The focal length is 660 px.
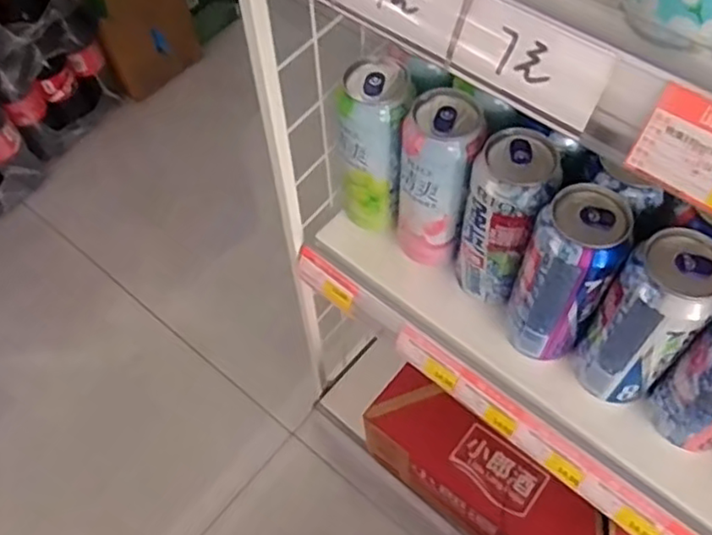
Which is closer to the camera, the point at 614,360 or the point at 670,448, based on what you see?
the point at 614,360

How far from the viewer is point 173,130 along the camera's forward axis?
4.661 ft

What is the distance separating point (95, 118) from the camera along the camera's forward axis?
1.40 m

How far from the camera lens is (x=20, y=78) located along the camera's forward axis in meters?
1.24

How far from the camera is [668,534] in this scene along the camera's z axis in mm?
502

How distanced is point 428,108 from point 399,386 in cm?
41.1

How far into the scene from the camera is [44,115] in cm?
132.0

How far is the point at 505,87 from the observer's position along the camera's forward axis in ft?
0.97

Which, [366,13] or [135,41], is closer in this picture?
[366,13]

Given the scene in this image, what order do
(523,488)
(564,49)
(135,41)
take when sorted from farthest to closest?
1. (135,41)
2. (523,488)
3. (564,49)

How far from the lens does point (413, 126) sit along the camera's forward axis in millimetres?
504

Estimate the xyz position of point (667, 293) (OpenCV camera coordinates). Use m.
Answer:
(0.197, 0.016, 0.415)

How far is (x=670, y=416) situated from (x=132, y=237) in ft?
3.84

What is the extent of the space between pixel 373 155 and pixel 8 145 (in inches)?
38.32

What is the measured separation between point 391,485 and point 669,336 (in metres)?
0.66

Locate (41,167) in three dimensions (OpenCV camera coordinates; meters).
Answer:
(-0.640, -0.204, 1.335)

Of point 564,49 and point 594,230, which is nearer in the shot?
point 564,49

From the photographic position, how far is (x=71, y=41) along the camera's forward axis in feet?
4.27

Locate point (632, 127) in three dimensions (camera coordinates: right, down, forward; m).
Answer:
(0.113, -0.057, 0.267)

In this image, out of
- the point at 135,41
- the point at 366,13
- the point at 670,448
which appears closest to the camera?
the point at 366,13

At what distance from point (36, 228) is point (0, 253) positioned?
0.272ft

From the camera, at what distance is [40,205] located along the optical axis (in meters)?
1.34

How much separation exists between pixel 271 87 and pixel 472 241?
199 millimetres
